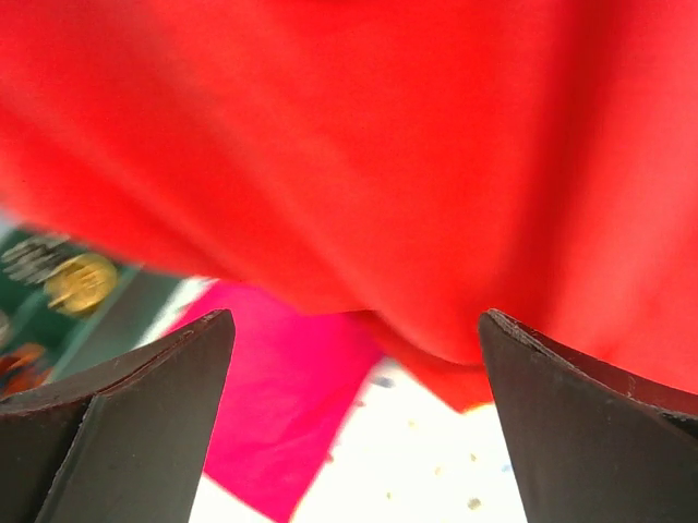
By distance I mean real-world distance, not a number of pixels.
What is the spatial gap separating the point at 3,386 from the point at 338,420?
37.9cm

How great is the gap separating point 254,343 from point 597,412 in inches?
17.12

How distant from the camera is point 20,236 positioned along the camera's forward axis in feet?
1.86

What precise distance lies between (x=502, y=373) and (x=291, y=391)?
350 mm

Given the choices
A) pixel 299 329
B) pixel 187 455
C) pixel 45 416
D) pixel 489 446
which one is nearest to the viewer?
pixel 45 416

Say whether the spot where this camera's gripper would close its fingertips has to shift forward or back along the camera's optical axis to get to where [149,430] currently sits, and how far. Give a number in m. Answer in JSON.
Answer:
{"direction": "back", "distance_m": 0.059}

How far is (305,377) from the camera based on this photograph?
0.44m

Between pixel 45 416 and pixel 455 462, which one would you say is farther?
pixel 455 462

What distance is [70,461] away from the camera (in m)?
0.07

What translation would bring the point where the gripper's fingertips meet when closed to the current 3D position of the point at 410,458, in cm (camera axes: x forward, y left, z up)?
(25.1, -5.1, -16.1)

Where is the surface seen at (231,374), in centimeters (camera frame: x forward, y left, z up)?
(46.8, 13.8, -11.6)

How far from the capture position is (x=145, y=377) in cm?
8.8

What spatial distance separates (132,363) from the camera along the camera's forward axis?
0.307 ft

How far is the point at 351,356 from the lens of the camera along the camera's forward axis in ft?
1.45

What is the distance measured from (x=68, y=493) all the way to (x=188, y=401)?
4.2 centimetres

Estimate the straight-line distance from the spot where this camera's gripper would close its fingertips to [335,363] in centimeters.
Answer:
30.4

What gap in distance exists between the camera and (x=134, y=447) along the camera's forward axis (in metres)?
0.08

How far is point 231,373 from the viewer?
468 millimetres

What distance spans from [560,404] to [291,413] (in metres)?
0.38

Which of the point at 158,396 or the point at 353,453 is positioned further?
the point at 353,453

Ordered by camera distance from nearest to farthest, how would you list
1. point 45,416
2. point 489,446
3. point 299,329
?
point 45,416, point 489,446, point 299,329

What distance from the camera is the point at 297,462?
41.4cm

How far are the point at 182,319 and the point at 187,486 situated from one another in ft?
1.45

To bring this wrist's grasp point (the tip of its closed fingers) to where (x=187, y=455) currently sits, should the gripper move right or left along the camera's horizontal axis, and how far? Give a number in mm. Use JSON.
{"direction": "left", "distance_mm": 42}

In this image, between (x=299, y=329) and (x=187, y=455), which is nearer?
(x=187, y=455)

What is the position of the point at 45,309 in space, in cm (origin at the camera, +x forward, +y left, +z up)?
(51.1, 37.7, -5.1)

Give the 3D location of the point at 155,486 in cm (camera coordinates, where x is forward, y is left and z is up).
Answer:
(9.3, 4.4, -4.8)
